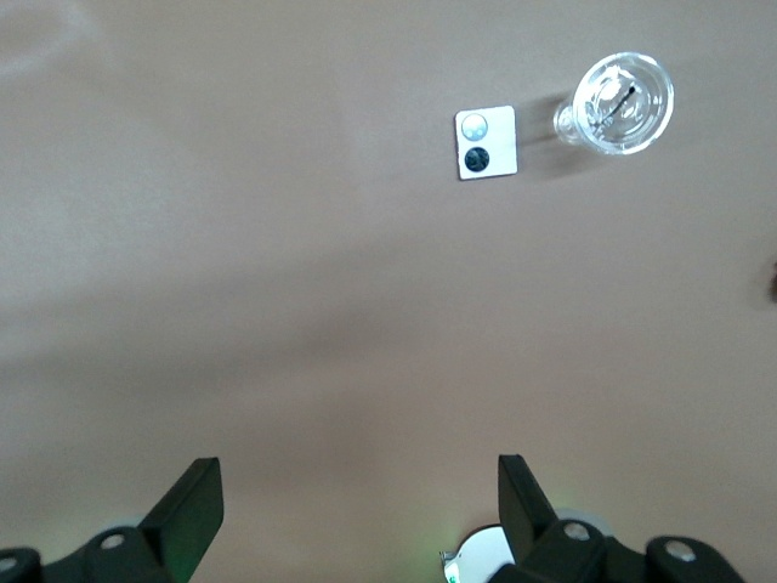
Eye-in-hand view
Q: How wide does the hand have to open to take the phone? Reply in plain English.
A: It measures about 3.0 in.
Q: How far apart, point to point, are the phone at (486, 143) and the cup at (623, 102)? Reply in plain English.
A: About 7.4 in, straight-line.
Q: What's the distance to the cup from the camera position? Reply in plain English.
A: About 18.1 in.
